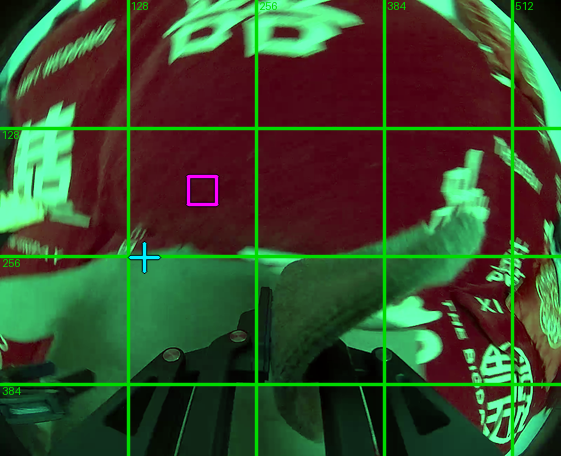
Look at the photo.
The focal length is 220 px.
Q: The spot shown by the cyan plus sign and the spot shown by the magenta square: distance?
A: 13.4cm
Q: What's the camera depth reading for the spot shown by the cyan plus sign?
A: 27.6cm
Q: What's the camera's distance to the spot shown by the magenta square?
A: 25.9cm
